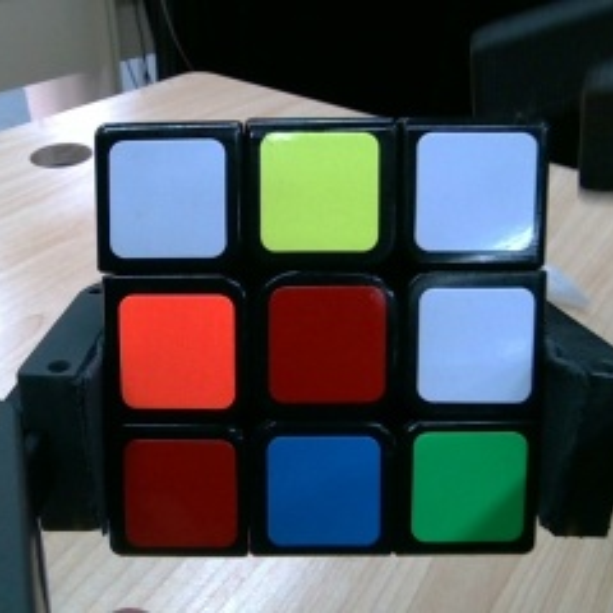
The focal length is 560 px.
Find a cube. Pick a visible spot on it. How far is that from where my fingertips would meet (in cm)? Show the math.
Where the fingertips would meet: pixel (294, 316), depth ~ 11.2 cm
Cube: pixel (317, 340), depth ~ 7.5 cm
Forward = object depth - fingertip depth = 7.5 - 11.2 = -3.7 cm
Right of the fingertips ~ 0.0 cm
Down from the fingertips ~ 0.3 cm
Straight-line distance = sqrt(forward**2 + right**2 + down**2) = sqrt((-3.7)**2 + 0.0**2 + 0.3**2) = 3.7 cm
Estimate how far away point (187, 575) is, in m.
0.180
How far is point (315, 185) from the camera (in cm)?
7.3
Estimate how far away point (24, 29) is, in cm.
155.2
